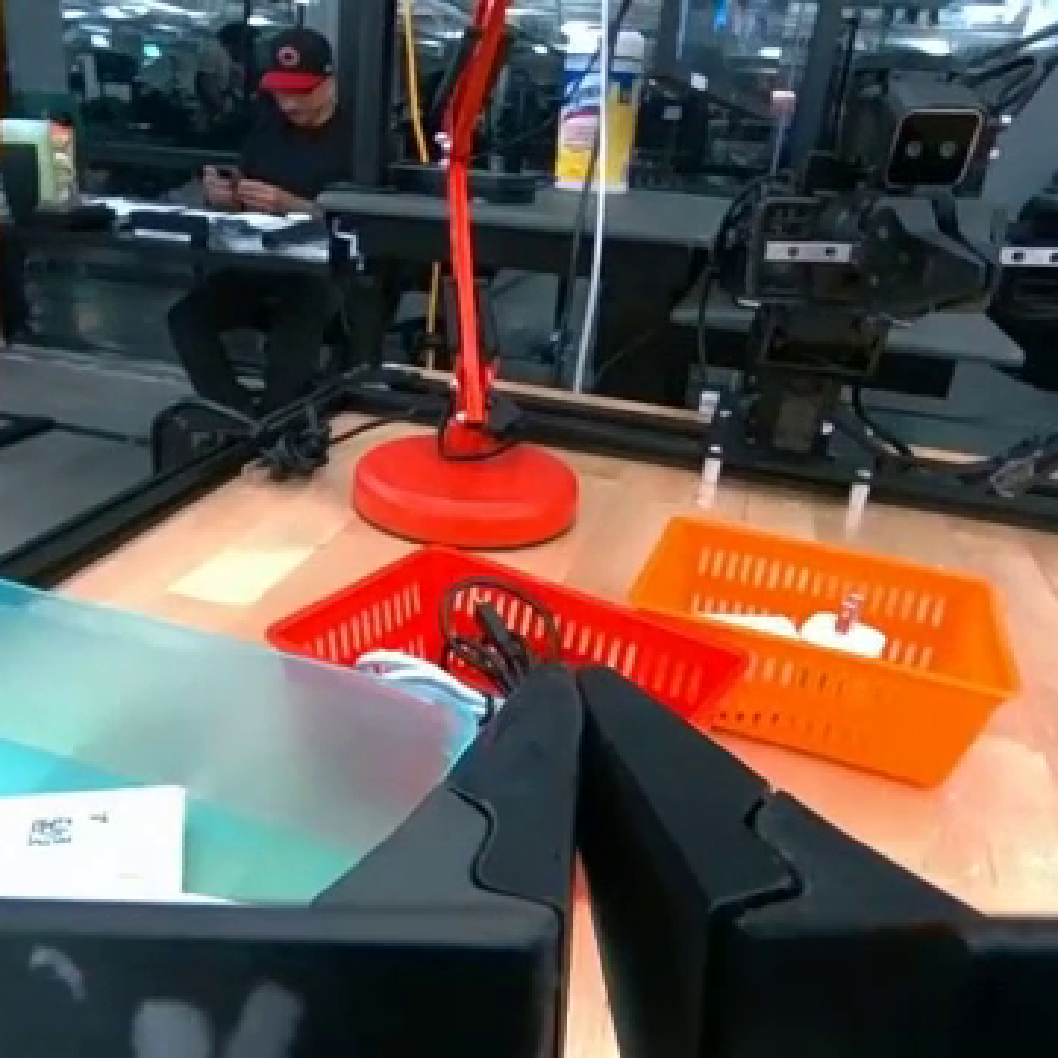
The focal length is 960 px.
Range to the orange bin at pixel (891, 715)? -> Approximately 374 millimetres.
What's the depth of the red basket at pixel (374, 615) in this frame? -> Approximately 406 millimetres.
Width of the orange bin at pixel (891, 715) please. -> Approximately 127 millimetres.
